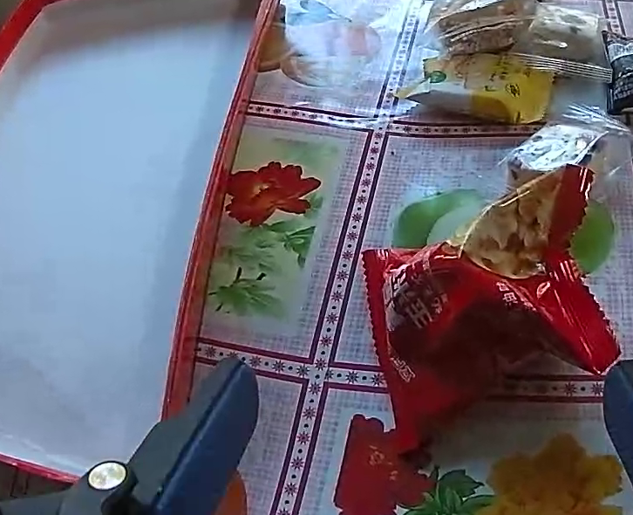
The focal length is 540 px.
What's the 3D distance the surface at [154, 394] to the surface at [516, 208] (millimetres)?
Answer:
143 mm.
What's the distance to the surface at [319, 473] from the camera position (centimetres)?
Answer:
16.9 cm.
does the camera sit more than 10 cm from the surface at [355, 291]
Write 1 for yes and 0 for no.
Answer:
1
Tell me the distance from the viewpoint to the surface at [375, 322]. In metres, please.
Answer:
0.181 m.
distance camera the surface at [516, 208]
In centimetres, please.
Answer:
15.2 cm.
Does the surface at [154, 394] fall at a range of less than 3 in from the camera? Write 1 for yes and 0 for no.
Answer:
0
